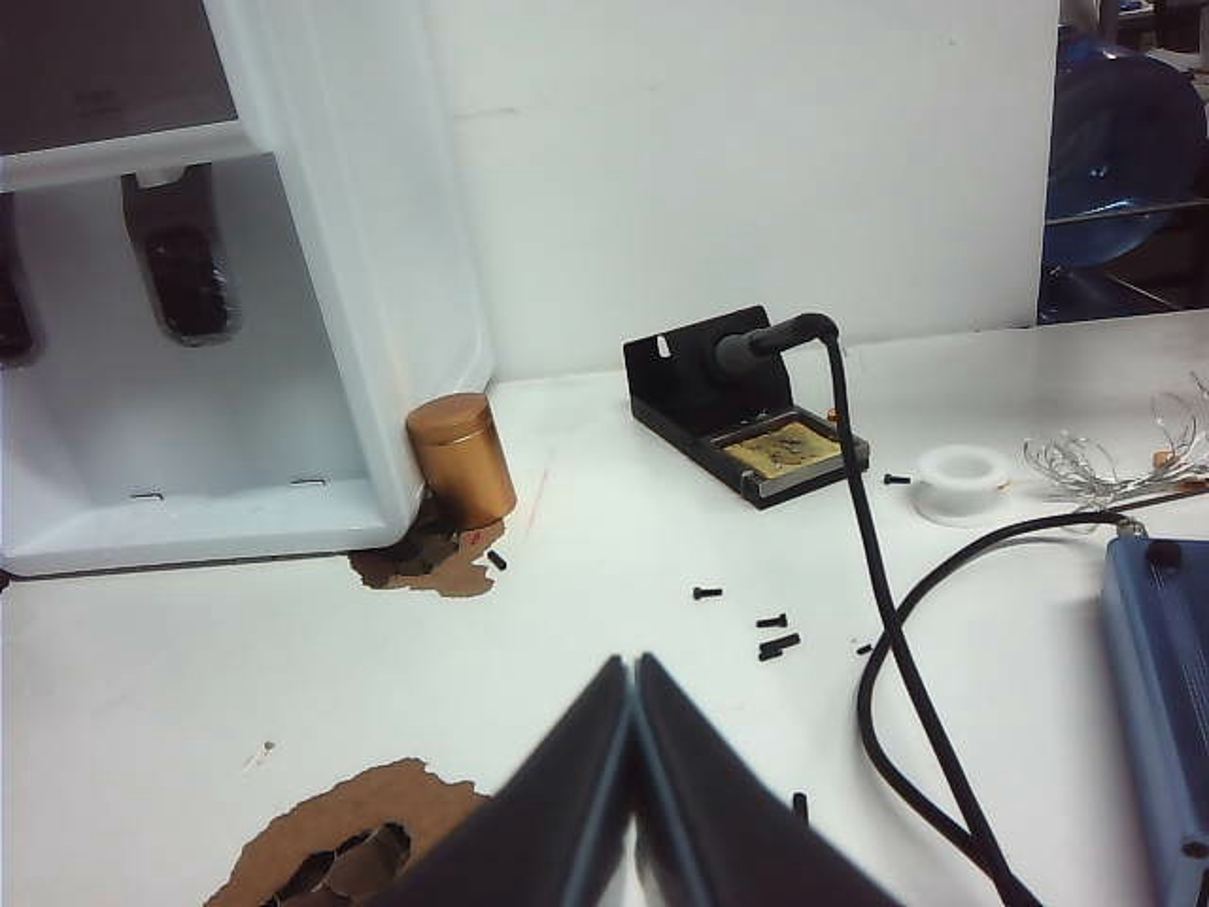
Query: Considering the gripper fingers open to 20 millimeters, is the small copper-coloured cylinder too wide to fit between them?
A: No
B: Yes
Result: B
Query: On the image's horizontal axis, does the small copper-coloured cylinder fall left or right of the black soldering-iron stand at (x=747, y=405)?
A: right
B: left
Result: B
